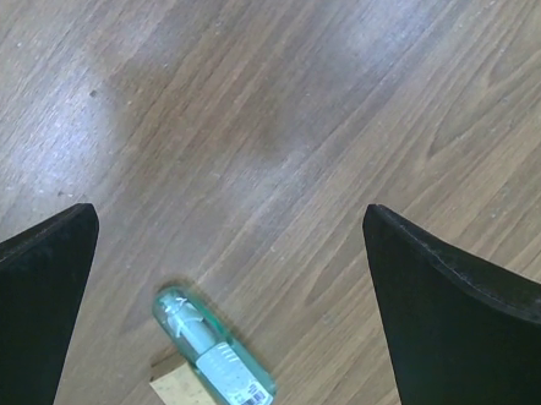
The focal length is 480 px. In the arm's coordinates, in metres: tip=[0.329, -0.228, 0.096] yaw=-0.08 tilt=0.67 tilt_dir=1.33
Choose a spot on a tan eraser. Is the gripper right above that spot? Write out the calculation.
Tan eraser: pixel (176, 382)
Where the gripper would land: (215, 160)
Gap right in the picture ≈ -0.022 m
Gap up in the picture ≈ -0.111 m
Picture right, in the arm's axes = (cos(yaw), sin(yaw)) = (cos(-0.08), sin(-0.08)) = (0.997, -0.080)
Picture up, in the arm's axes = (-sin(yaw), cos(yaw)) = (0.080, 0.997)
Move = gap right × picture right + gap up × picture up = -0.022 × (0.997, -0.080) + (-0.111) × (0.080, 0.997) = (-0.031, -0.109) m
Target = tip + move = (0.329, -0.228) + (-0.031, -0.109) = (0.298, -0.337) m
Length of the move = √((-0.031)² + (-0.109)²) = 0.113 m
Lined up (within 0.02 m)? 0.113 ≥ 0.02, so no
